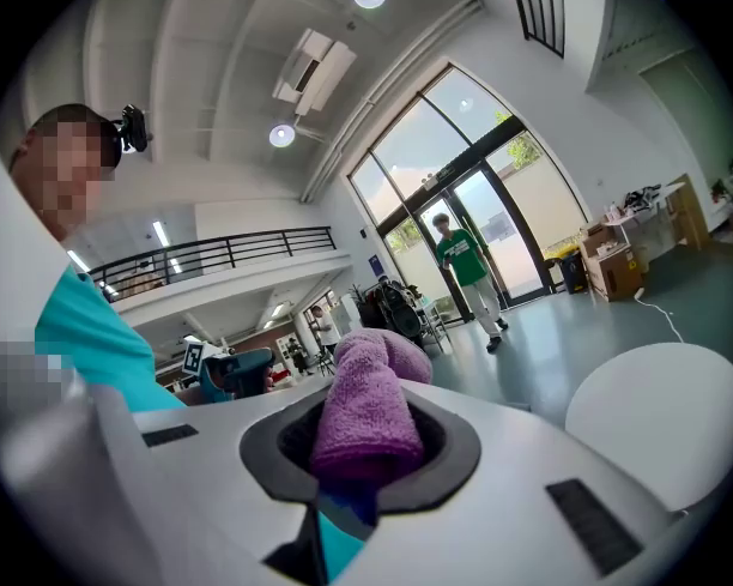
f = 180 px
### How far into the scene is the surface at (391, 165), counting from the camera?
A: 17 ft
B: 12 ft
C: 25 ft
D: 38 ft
B

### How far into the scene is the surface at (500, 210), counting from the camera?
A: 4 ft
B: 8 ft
B

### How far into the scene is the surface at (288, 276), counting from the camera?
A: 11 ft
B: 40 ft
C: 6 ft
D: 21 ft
A

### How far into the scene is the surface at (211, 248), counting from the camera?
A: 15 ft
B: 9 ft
B

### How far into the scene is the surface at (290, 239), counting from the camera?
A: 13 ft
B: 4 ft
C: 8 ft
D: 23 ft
A

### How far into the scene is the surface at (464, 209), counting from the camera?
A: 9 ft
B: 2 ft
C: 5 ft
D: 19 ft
A

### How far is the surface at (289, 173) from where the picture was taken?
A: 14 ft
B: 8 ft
A

